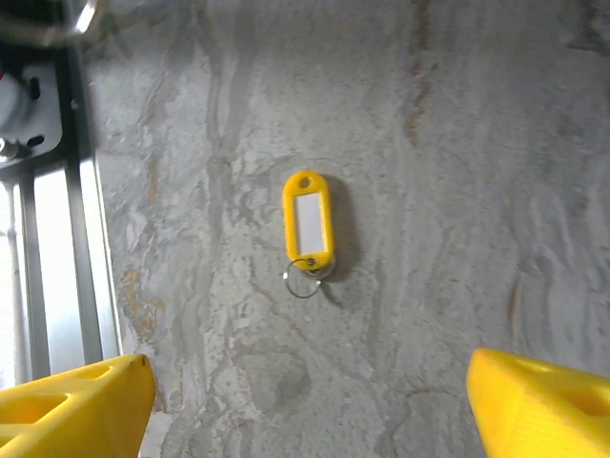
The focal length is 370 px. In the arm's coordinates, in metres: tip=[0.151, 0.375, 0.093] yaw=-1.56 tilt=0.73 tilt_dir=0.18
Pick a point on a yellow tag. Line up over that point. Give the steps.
Yellow tag: pixel (310, 240)
Spot straight below the gripper: (335, 355)
Offset right in the image ≈ -0.009 m
Offset up in the image ≈ 0.051 m
Image right, in the arm's axes = (cos(yaw), sin(yaw)) = (cos(-1.56), sin(-1.56)) = (0.011, -1.000)
Image up, in the arm's axes = (-sin(yaw), cos(yaw)) = (1.000, 0.011)
Move = offset right · image right + offset up · image up = -0.009 · (0.011, -1.000) + 0.051 · (1.000, 0.011) = (0.051, 0.010) m
Goal = tip + move = (0.151, 0.375) + (0.051, 0.010) = (0.202, 0.385) m
Distance to move = √(0.051² + 0.010²) = 0.052 m
Already lined up (within 0.02 m)? 0.052 ≥ 0.02, so no
